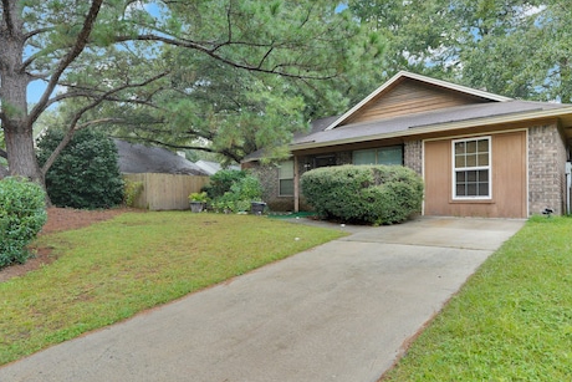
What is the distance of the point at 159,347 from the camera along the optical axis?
7.98ft

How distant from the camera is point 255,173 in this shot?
14385 millimetres

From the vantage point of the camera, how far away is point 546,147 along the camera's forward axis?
796 centimetres

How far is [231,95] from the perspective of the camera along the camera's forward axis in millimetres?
12871

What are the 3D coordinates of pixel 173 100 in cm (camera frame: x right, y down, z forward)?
(-332, -266, 973)

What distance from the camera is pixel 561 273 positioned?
349 centimetres

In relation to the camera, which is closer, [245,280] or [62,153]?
[245,280]

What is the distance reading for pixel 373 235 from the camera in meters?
6.38

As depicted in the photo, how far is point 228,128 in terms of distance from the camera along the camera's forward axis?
310 inches

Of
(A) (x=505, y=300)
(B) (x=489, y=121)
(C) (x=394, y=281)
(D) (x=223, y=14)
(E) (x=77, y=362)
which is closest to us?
(E) (x=77, y=362)

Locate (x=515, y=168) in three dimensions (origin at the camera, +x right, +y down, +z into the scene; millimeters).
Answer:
(5832, -561, 8366)

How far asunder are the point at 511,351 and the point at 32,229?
584 centimetres

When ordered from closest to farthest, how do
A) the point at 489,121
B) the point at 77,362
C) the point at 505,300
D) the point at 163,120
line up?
1. the point at 77,362
2. the point at 505,300
3. the point at 489,121
4. the point at 163,120

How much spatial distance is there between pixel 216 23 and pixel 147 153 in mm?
15871

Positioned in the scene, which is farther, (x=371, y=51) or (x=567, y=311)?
(x=371, y=51)

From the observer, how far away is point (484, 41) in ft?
51.7

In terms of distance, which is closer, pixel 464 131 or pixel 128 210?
pixel 464 131

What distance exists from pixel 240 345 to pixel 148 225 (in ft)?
21.0

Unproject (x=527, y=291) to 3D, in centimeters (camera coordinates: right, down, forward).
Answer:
(227, 95, 305)

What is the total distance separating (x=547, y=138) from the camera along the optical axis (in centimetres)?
794

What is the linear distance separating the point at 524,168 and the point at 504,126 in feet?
3.86

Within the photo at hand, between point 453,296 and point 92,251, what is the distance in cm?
525

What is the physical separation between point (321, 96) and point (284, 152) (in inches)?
69.7
